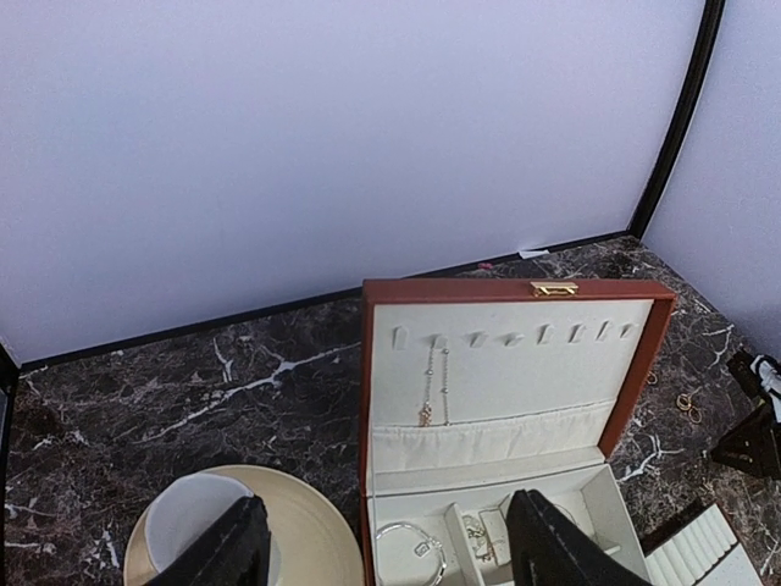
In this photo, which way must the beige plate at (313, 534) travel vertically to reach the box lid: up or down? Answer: up
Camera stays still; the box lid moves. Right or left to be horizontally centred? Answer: left
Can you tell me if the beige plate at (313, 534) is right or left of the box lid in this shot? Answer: left
